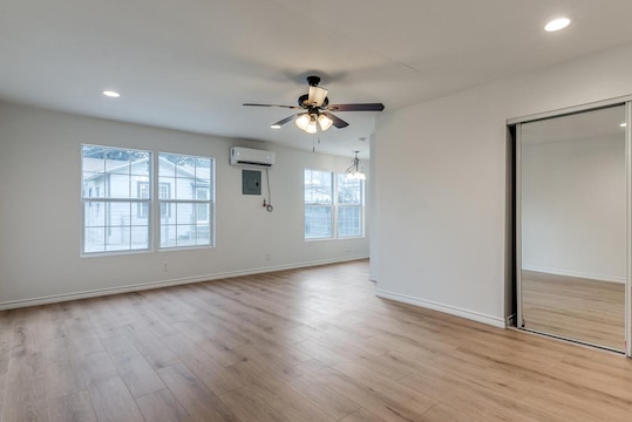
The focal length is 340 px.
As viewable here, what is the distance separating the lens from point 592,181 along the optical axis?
10.4ft

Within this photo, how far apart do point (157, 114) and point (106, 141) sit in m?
0.96

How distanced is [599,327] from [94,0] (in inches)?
192

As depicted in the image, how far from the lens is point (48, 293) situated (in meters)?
4.63

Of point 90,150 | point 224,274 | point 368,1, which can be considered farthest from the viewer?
point 224,274

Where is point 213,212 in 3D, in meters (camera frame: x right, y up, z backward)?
(-1.83, -0.03, -6.11)

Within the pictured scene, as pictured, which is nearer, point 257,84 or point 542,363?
point 542,363

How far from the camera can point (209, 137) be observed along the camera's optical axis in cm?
601

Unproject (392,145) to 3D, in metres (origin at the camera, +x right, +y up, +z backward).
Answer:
(1.04, 0.89, -4.53)

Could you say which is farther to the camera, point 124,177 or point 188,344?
point 124,177

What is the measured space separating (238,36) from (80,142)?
3.51 metres

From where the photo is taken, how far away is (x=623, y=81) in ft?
8.75

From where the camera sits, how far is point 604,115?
288cm

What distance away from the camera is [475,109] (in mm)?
3618

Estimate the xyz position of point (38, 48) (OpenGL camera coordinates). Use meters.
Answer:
(-2.34, 1.37, -2.90)

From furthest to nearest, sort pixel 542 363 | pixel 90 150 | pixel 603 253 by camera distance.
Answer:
pixel 90 150, pixel 603 253, pixel 542 363

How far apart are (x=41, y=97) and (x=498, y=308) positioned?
5738 mm

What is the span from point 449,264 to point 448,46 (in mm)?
2330

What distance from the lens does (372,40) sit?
8.79ft

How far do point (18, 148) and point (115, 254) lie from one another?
182cm

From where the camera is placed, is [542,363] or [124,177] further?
[124,177]

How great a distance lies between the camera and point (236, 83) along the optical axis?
11.9ft

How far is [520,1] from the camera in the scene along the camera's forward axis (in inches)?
83.9
